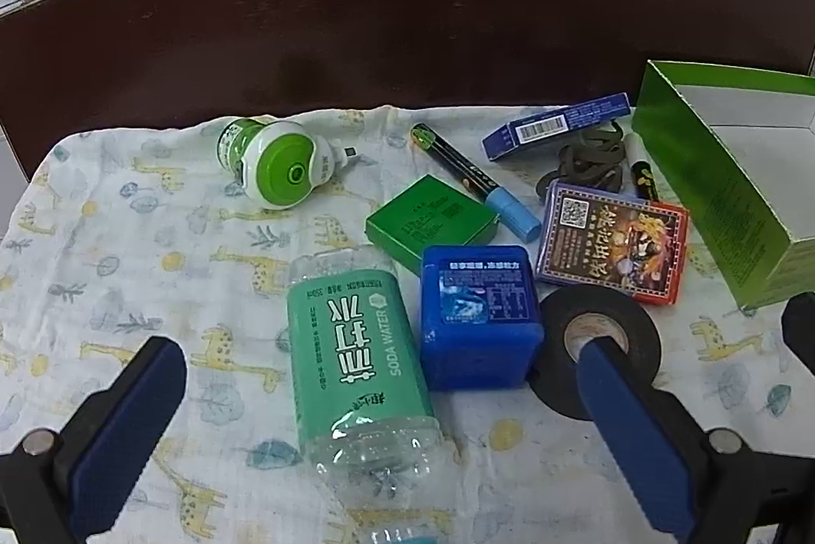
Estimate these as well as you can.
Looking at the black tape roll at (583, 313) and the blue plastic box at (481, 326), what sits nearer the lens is the blue plastic box.
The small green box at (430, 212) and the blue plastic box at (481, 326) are 0.112 m apart.
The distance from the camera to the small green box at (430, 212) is 0.292 m.
